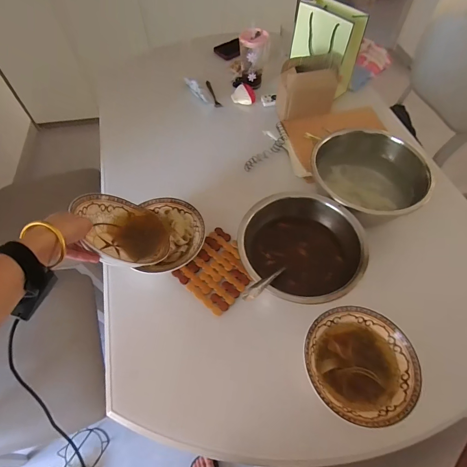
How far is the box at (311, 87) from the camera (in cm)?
86.5
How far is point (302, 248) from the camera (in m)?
0.544
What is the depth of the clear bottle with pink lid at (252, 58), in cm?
93.6
